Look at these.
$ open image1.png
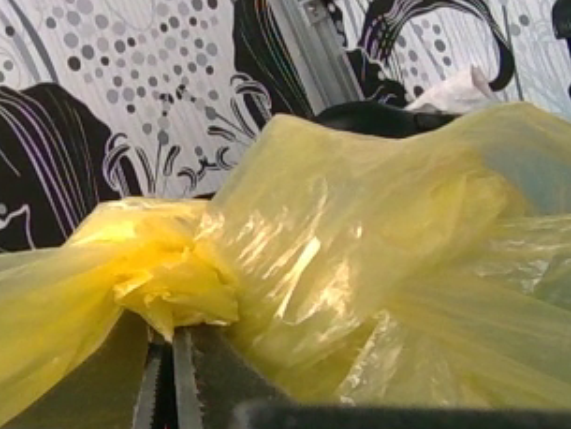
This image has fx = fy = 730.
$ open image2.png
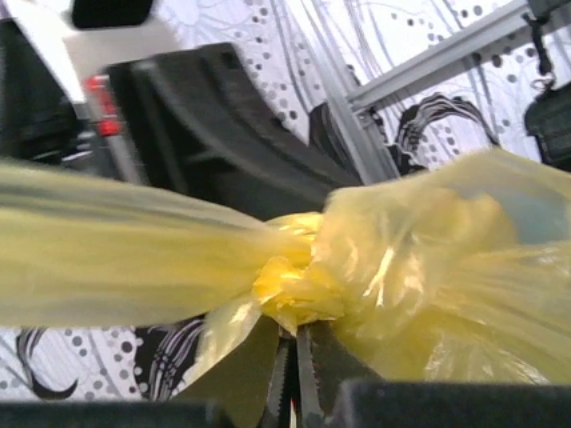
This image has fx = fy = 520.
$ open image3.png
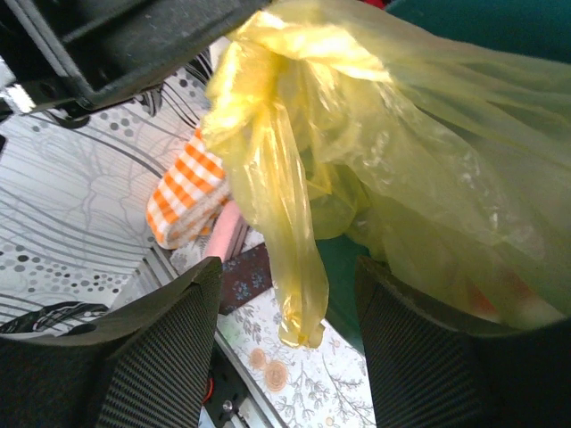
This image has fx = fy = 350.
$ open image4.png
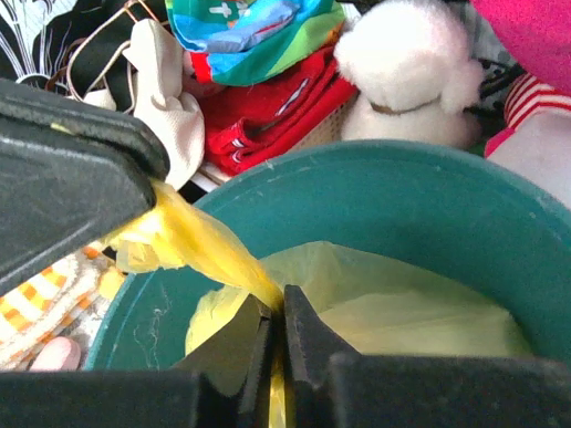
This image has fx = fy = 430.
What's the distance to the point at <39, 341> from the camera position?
roughly 22.5 in

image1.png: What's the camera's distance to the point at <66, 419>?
roughly 3.1 in

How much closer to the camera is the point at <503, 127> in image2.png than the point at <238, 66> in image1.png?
6.7 in

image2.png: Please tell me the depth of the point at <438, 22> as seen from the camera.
roughly 26.7 in

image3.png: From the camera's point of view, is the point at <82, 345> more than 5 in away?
no

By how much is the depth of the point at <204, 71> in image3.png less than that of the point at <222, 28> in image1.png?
5.6 in

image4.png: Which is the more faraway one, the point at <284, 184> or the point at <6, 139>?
the point at <284, 184>

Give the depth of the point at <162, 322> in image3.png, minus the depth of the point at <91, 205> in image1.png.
-26.2 in

